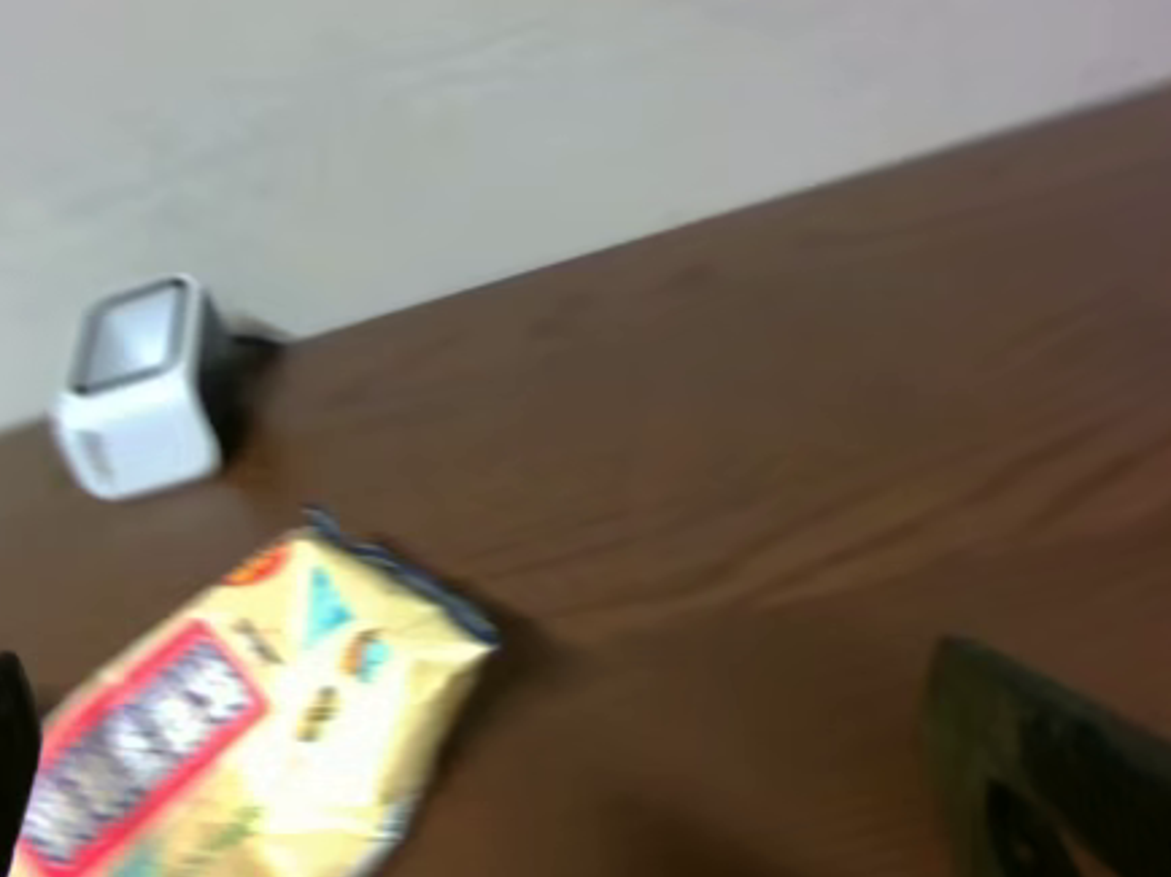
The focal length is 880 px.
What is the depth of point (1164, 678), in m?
0.245
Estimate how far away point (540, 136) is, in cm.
57.7
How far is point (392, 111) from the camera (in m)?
0.570
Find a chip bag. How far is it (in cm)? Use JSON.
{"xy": [238, 748], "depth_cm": 28.0}
